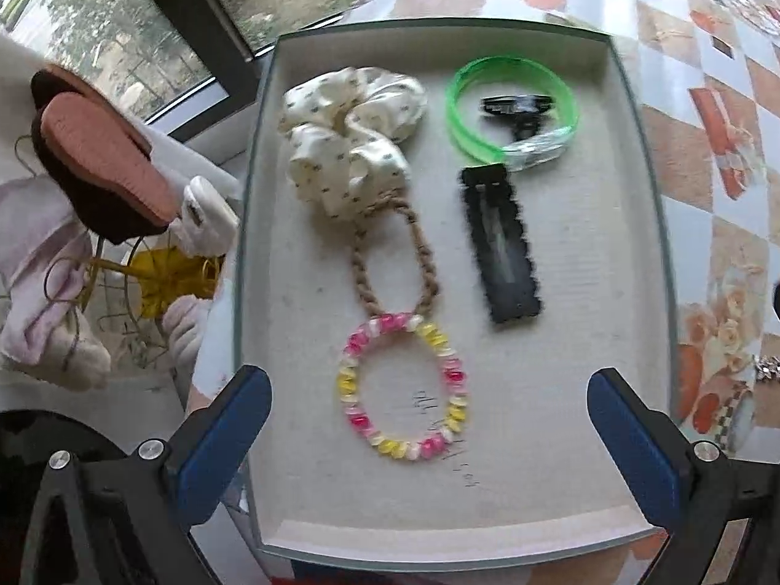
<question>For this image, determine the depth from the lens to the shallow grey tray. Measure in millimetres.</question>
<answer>174</answer>
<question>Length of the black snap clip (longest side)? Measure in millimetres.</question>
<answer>82</answer>
